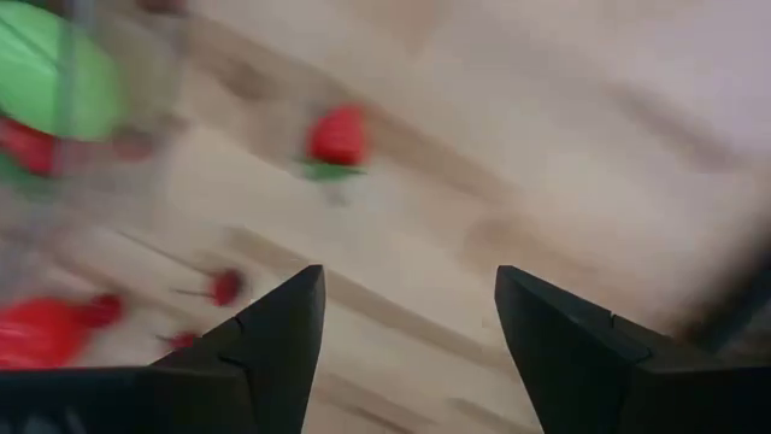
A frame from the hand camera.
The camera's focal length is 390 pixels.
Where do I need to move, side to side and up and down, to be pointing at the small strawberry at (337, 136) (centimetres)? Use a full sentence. In the wrist camera view, aligning the jaws with the small strawberry at (337, 136) takes a move of 3 centimetres to the left and 2 centimetres up.
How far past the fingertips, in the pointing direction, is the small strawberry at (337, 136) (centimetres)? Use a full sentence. The forward distance from the fingertips along the gripper's axis to the small strawberry at (337, 136) is 10 centimetres.
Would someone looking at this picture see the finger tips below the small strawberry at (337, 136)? Yes.
